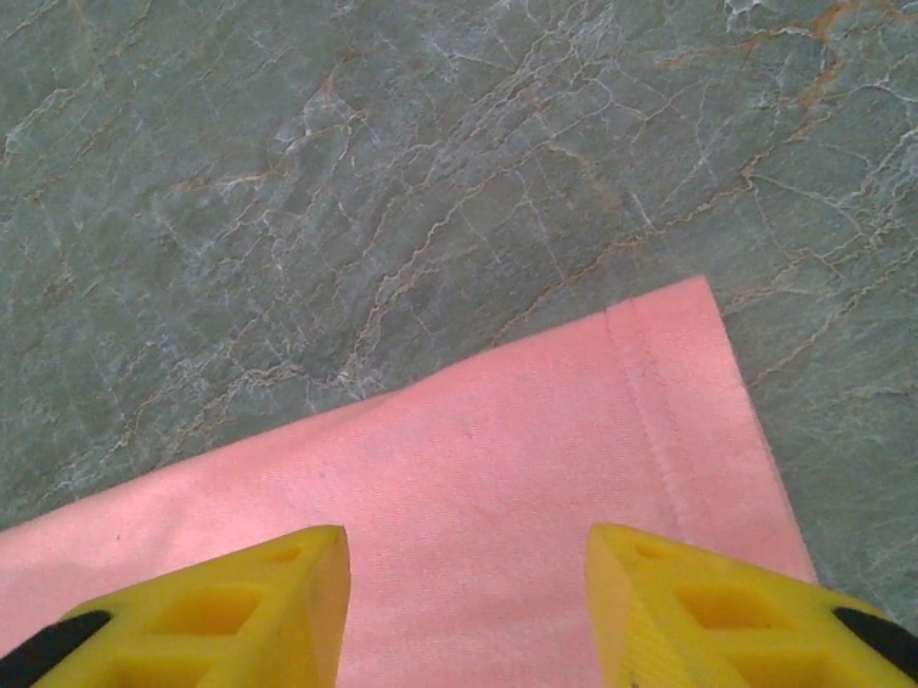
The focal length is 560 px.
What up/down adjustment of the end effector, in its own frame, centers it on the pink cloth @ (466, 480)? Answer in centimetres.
Down: 2.7 centimeters.
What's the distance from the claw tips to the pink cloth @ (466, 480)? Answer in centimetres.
5.6 centimeters.
